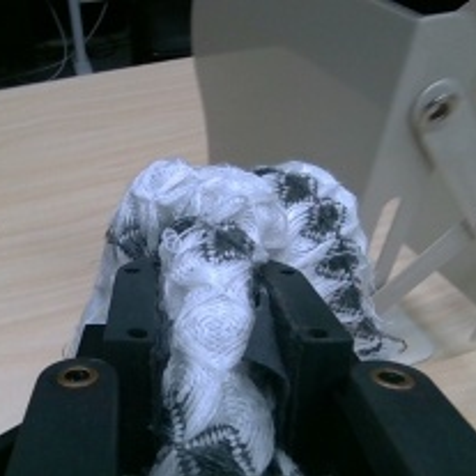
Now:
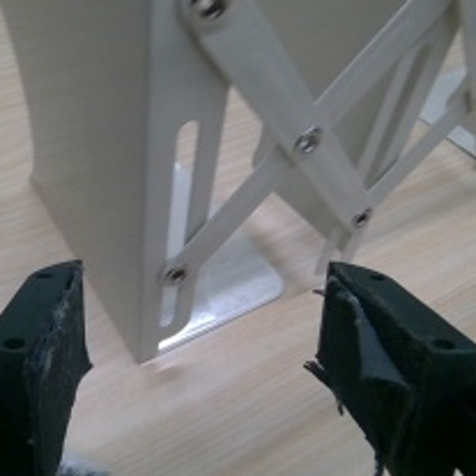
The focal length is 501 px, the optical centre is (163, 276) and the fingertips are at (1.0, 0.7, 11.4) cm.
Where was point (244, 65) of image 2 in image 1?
[451, 156]
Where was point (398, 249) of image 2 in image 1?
out of view
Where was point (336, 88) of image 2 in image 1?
out of view
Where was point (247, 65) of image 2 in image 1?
[453, 156]
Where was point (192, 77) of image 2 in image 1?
[406, 164]
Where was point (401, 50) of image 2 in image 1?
out of view
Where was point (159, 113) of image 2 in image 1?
[373, 190]
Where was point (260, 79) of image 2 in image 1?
[462, 166]
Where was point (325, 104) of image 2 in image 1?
out of view
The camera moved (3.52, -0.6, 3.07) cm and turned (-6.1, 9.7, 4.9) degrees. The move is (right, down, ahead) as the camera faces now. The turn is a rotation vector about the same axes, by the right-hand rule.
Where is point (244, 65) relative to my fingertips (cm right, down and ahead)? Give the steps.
Match in image 1: (451, 156)
Lens distortion: small
With the camera's turn undone = (451, 156) rotated by (6.1, -9.7, -4.9) degrees = (342, 90)
Parallax in x = 342 - 244 = 98 px
Pixels from centre = 342 - 163 = 179 px
Depth = (focal length * move right - pixels from centre * move ahead) / parallax = (501 * 3.52 - 179 * 3.07) / 98 = (1763.52 - 549.53) / 98 = 1213.99 / 98 = 12.4 cm
Right of the camera = (x - centre x) * depth / focal length = (244 - 163) * 12.4 / 501 = 2.0 cm
Down from the camera = (y - centre y) * depth / focal length = (65 - 276) * 12.4 / 501 = -5.2 cm
Offset = (right, down, depth) - fingertips = (2.0, -5.2, 12.4) - (1.0, 0.7, 11.4) = (1.0, -5.9, 1.0) cm
Between the fingers? no
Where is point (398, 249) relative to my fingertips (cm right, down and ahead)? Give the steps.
Match in image 1: out of view, so can't triangulate
Estimated depth: about 26.7 cm
Right of the camera = (x - centre x) * depth / focal length = (398 - 163) * 26.7 / 501 = 12.5 cm
Down from the camera = (y - centre y) * depth / focal length = (249 - 276) * 26.7 / 501 = -1.4 cm
Offset = (right, down, depth) - fingertips = (12.5, -1.4, 26.7) - (1.0, 0.7, 11.4) = (11.5, -2.1, 15.3) cm
Between the fingers? no
